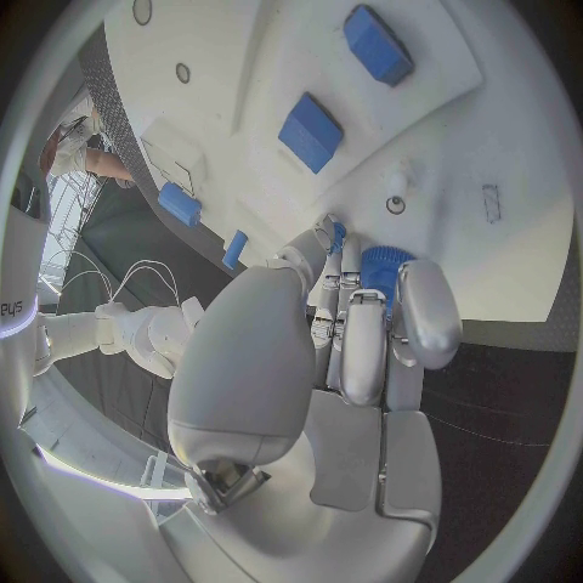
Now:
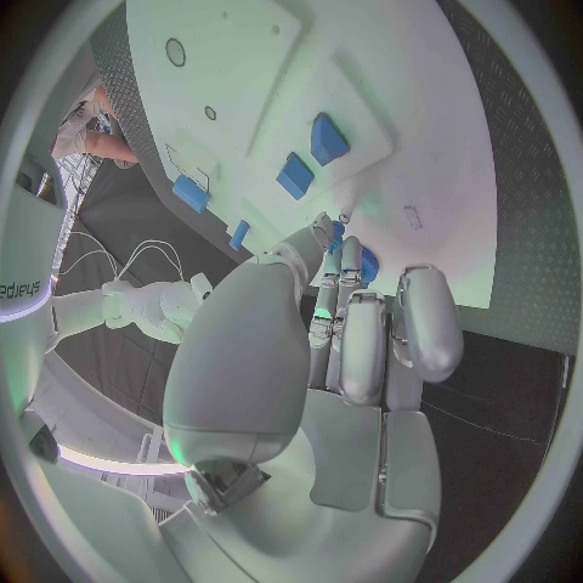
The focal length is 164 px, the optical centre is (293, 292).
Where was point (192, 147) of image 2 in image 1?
[170, 136]
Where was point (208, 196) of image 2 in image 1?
[198, 205]
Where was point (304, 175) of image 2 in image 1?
[328, 130]
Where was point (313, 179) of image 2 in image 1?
[343, 138]
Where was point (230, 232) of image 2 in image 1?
[225, 247]
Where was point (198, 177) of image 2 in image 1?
[181, 178]
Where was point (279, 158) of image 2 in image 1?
[285, 111]
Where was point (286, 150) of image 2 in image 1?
[294, 93]
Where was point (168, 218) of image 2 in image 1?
[169, 238]
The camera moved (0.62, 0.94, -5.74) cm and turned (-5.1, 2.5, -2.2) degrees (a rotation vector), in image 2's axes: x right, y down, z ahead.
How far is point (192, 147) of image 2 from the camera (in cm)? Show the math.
Match in image 1: (170, 136)
Lens distortion: too large to triangulate
Depth ≈ 13.8 cm
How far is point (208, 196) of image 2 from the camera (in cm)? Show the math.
Match in image 1: (198, 205)
Lens distortion: too large to triangulate
Depth ≈ 24.2 cm
